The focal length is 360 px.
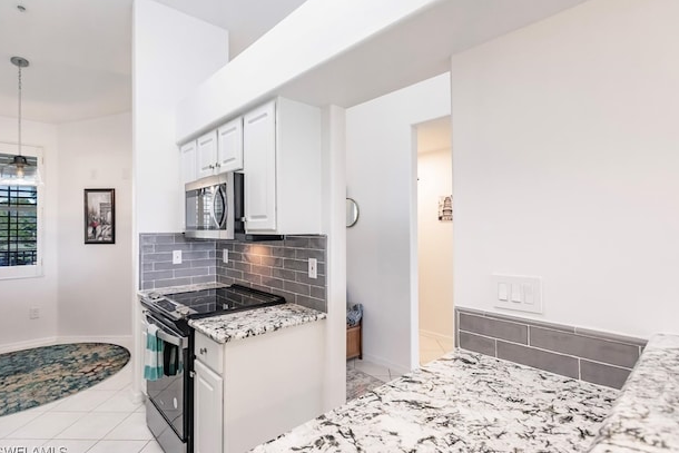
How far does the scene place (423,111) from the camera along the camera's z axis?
124 inches

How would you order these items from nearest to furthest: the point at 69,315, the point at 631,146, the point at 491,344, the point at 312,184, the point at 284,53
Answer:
the point at 631,146, the point at 491,344, the point at 284,53, the point at 312,184, the point at 69,315

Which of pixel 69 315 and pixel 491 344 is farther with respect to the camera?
pixel 69 315

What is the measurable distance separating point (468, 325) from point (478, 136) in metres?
0.73

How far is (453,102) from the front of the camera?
1461mm

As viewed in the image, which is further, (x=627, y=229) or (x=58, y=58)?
(x=58, y=58)

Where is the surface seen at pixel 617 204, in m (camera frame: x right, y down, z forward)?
(0.83, -0.07, 1.06)

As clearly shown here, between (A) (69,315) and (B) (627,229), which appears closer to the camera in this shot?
(B) (627,229)

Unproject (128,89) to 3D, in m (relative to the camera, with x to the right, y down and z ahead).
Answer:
(-2.34, -1.52, 4.04)

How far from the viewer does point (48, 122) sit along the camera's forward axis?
182 inches

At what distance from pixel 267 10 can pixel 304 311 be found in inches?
94.6

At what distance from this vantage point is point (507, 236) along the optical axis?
129cm

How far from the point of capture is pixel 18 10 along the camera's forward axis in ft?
8.87

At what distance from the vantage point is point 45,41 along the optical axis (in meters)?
3.10

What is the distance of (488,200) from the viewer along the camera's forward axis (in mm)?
1342

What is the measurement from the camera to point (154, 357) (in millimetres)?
2083

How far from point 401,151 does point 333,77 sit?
5.92ft

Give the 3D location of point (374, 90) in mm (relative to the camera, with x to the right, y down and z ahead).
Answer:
(180, -692, 1832)

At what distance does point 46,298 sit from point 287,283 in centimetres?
398

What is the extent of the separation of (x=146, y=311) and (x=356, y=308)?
1954 millimetres

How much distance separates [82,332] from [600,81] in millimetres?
5594

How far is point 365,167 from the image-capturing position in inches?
147

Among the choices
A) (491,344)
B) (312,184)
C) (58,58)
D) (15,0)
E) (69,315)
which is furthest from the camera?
(69,315)
